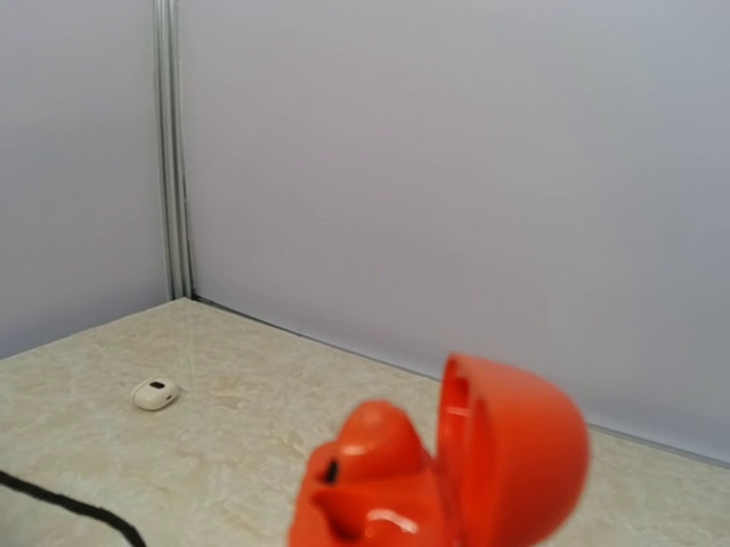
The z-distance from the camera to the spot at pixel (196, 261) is 1.01 m.
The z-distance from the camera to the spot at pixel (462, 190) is 0.67 m.
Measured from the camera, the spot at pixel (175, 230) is 1.00 m away.
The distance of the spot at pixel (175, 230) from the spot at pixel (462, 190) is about 0.55 m.
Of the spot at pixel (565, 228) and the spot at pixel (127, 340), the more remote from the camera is the spot at pixel (127, 340).
